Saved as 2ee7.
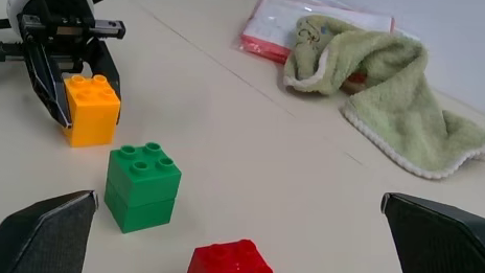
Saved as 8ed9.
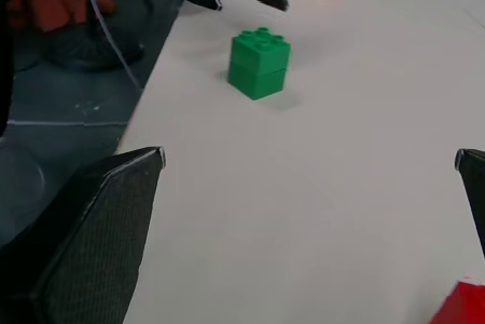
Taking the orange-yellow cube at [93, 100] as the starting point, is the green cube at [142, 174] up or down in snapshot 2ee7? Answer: Down
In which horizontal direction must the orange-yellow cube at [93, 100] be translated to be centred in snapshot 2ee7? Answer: Right
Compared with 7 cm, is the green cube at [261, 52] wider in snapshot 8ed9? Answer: Nope
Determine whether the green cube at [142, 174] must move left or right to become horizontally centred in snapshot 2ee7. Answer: Right
